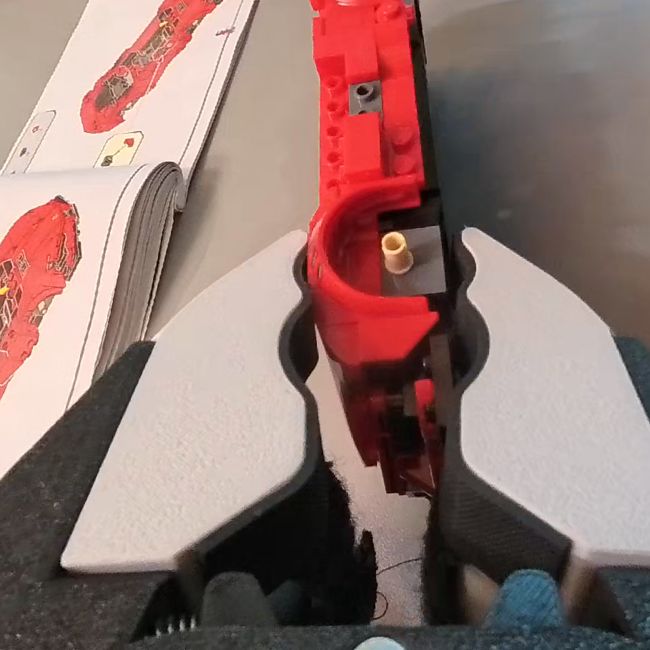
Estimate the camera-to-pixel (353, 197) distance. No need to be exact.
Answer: 5 inches
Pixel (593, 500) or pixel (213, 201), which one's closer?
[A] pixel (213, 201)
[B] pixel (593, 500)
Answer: [B]
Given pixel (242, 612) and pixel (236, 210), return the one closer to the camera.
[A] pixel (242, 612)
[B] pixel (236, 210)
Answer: [A]
